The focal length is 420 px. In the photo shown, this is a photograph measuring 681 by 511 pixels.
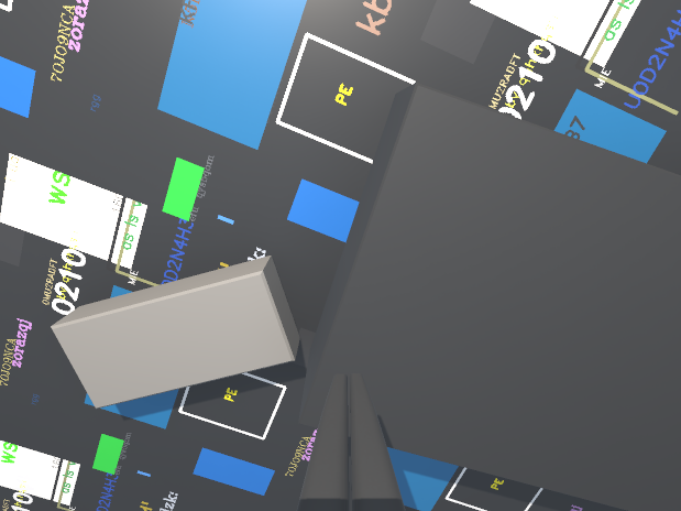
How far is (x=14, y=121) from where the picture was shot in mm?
201

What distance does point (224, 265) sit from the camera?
22.2cm

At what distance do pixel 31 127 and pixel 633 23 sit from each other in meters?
0.282

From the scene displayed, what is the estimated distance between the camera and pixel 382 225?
0.494 feet

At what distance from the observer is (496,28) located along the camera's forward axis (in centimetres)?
18.6

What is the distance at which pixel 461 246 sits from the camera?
153 mm

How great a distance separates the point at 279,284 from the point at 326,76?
105 millimetres

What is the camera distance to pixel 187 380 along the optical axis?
214mm

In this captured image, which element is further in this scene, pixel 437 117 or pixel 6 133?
pixel 6 133

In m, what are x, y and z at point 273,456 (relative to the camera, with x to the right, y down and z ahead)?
(-0.042, 0.126, 0.260)

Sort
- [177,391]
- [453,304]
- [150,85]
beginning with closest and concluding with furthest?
[453,304] < [150,85] < [177,391]

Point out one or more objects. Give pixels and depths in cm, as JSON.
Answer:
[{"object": "block", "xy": [180, 333], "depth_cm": 20.5}]

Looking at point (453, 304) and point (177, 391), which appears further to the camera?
point (177, 391)

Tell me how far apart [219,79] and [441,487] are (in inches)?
10.64

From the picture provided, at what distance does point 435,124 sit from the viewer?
140 millimetres

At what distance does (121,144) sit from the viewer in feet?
0.668

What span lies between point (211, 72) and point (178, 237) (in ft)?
0.271

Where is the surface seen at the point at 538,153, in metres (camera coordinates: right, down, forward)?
(0.068, -0.035, 0.142)
